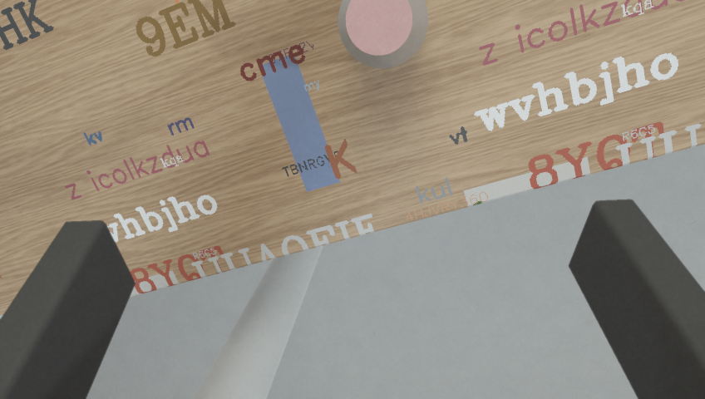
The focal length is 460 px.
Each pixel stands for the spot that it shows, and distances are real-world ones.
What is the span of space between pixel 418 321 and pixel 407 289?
0.351 ft

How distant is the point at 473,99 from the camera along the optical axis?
0.340m

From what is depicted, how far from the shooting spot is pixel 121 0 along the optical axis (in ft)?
1.120

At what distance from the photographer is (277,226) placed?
39.2cm

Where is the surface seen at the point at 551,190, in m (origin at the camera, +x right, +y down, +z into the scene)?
(0.494, -0.022, 1.144)

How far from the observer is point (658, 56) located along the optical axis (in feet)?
1.041

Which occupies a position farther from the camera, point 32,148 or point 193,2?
point 32,148

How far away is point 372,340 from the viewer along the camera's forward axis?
1.352m

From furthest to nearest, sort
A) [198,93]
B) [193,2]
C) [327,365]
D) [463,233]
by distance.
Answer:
[327,365], [463,233], [198,93], [193,2]

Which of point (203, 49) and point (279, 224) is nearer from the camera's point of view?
point (203, 49)

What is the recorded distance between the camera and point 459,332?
4.305 ft

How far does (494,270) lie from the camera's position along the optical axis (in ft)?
4.051

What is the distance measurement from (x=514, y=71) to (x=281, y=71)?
170 millimetres

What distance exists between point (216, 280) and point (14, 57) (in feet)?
3.412

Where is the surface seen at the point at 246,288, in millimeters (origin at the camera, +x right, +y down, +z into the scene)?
(-307, 259, 1336)

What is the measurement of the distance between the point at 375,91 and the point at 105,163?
23.5cm

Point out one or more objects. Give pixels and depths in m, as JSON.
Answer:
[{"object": "bottle", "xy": [382, 30], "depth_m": 0.207}]

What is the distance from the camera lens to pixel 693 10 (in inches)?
12.03
